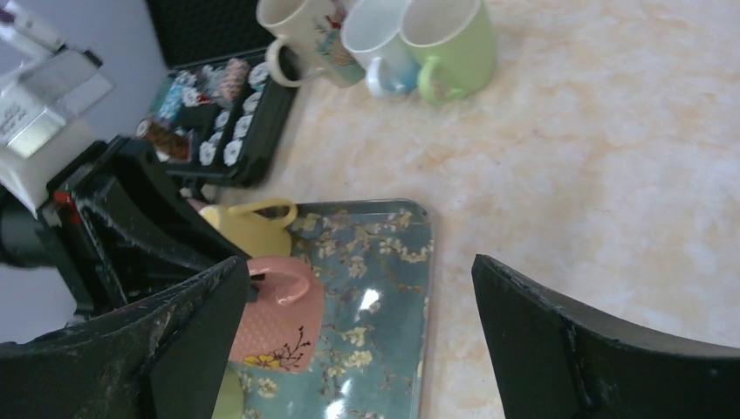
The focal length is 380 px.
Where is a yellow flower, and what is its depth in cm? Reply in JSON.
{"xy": [263, 361], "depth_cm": 27.6}
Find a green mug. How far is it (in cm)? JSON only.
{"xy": [458, 39], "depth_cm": 34.3}
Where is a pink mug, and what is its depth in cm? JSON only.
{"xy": [278, 329], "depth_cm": 27.5}
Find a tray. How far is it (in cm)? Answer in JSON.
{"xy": [363, 239], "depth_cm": 43.5}
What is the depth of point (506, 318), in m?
0.115
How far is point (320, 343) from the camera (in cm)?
41.7
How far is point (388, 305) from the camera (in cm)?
39.1
